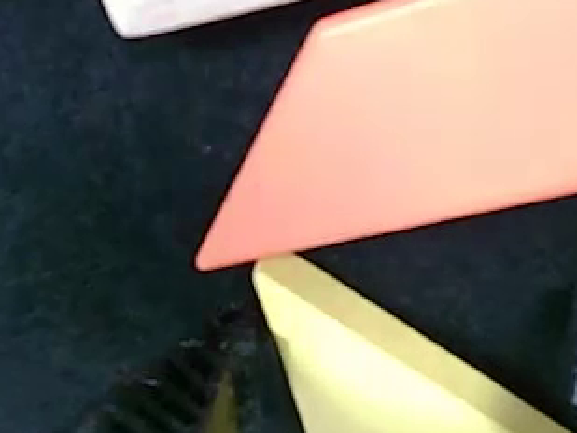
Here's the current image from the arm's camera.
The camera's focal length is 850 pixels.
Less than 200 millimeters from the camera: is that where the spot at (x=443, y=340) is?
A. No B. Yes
B
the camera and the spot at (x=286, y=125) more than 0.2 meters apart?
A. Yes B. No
B
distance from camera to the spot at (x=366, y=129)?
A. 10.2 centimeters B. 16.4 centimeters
A
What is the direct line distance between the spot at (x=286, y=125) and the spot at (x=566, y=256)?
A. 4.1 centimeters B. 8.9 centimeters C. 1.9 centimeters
A
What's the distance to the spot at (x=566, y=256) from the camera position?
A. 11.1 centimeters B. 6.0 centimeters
A
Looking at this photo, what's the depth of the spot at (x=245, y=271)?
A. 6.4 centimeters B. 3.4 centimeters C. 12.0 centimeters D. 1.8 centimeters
C
